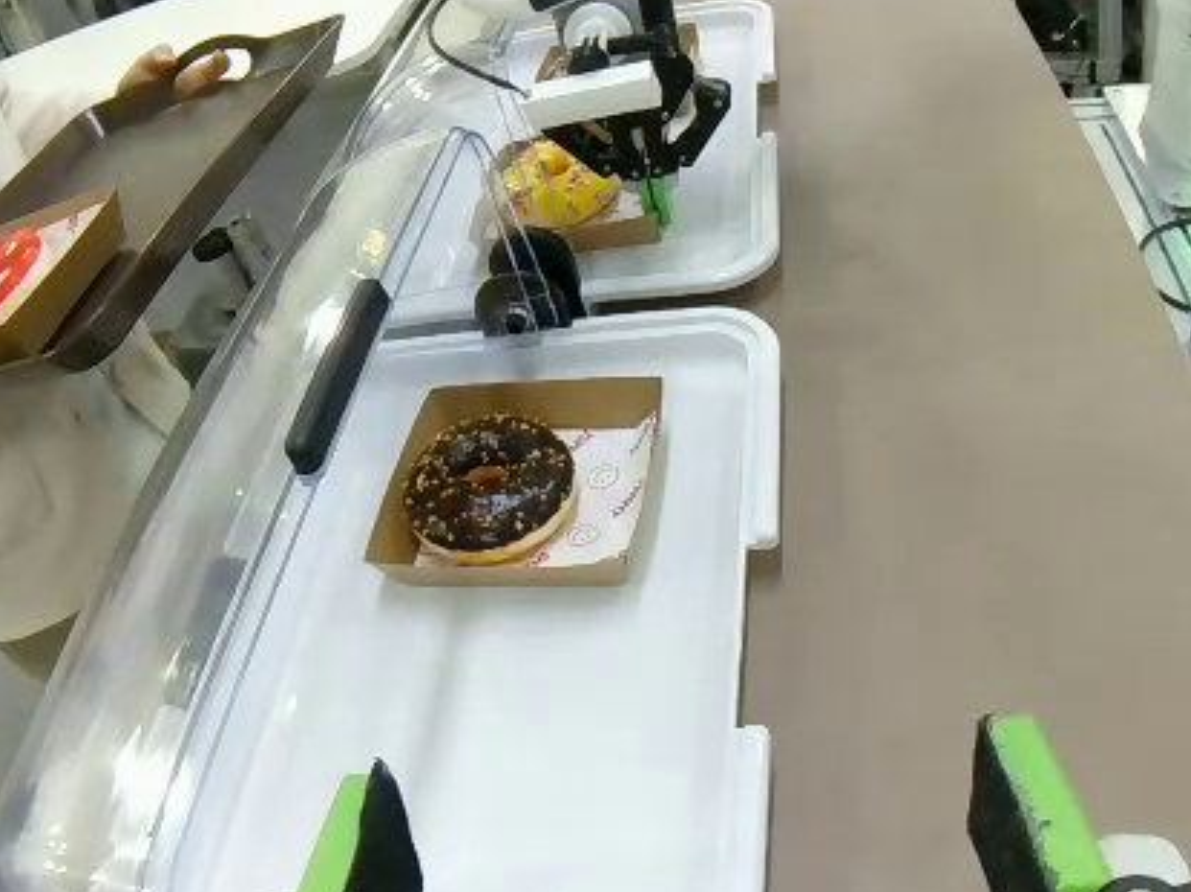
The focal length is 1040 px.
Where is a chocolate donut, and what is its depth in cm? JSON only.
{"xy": [490, 490], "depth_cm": 54.5}
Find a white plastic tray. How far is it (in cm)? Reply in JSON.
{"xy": [568, 749], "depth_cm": 45.9}
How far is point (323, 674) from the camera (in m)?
0.517
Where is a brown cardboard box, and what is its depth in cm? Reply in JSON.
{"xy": [599, 404], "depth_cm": 58.4}
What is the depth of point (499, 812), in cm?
44.4
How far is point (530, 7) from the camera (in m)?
0.518
